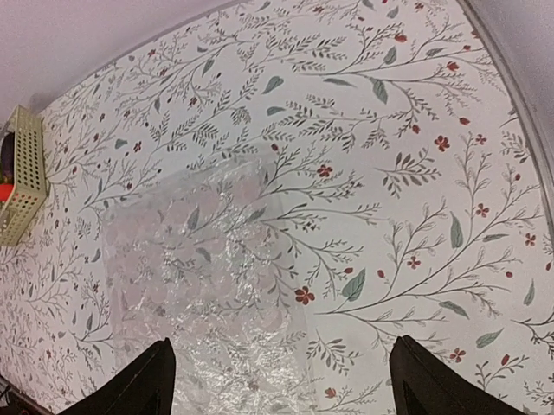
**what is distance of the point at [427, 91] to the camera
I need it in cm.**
About 28.1 centimetres from the camera.

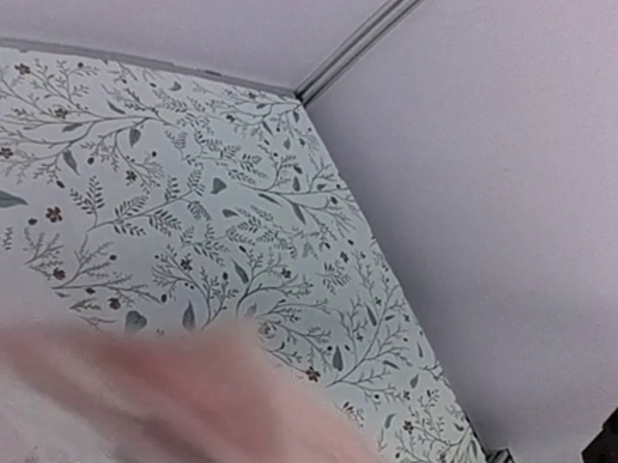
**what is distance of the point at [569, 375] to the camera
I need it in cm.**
About 62.6 centimetres from the camera.

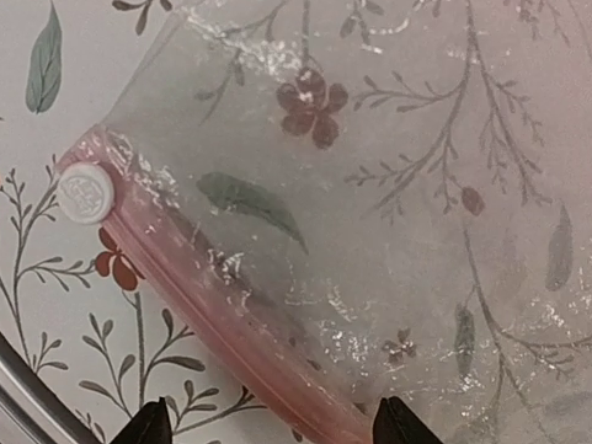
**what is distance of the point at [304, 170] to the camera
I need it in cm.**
About 10.2 centimetres from the camera.

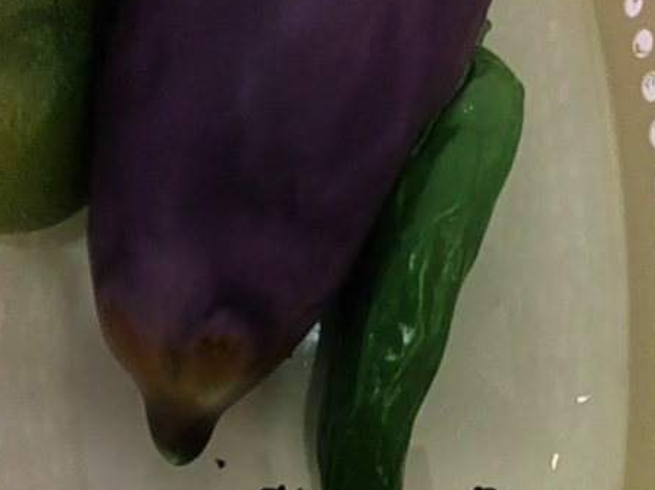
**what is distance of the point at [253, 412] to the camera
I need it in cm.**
About 11.7 centimetres from the camera.

